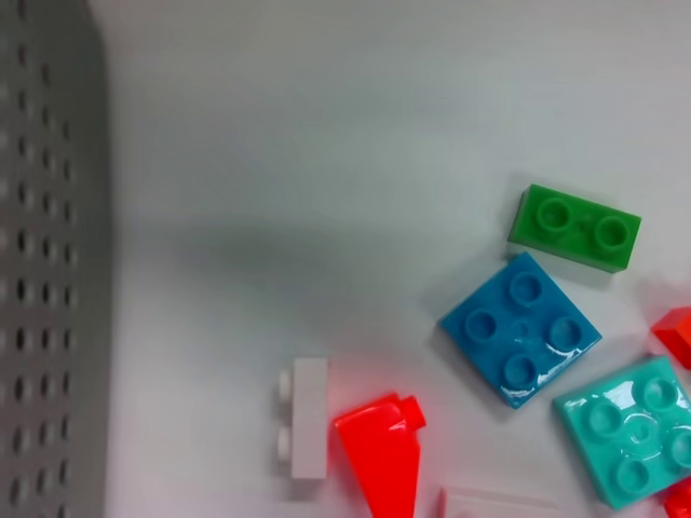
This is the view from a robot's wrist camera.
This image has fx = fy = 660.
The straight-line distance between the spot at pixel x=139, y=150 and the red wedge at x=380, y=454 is 11.2 cm.
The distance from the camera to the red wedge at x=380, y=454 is 17.1 cm.
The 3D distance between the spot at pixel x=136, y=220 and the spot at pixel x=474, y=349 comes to 10.4 cm.
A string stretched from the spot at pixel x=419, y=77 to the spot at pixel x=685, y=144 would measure 7.8 cm.
